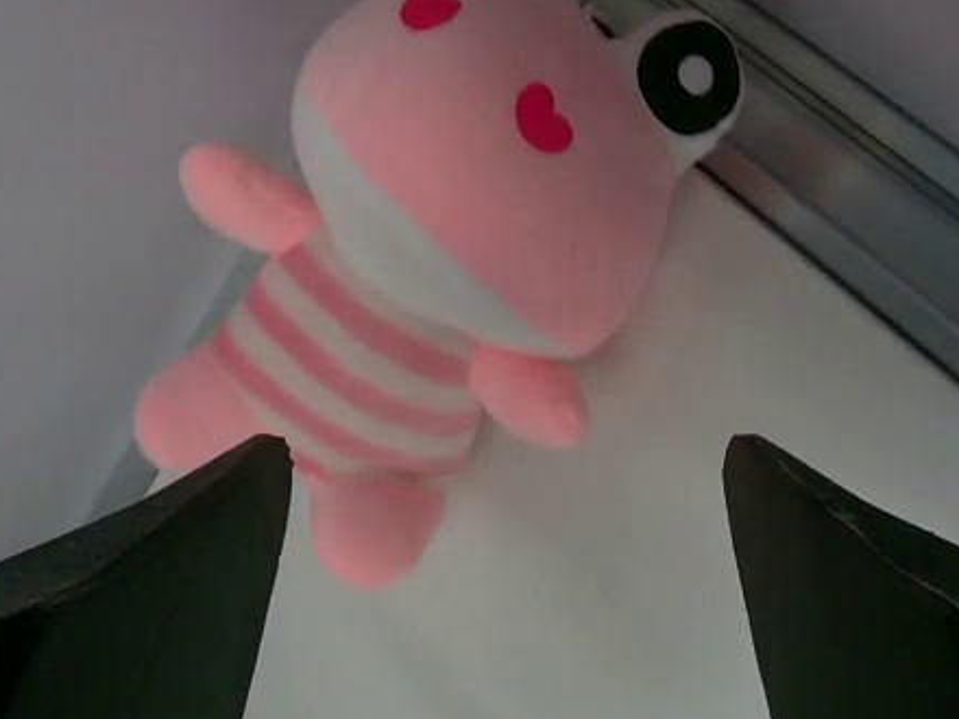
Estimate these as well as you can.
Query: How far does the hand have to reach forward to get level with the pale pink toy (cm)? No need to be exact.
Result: Around 8 centimeters
